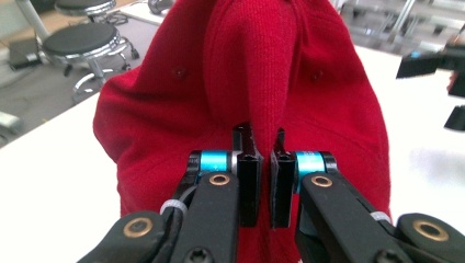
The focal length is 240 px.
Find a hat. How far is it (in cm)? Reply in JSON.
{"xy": [252, 61], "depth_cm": 9.4}
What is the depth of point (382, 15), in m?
2.659
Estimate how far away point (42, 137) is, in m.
0.350
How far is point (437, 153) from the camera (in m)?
0.297
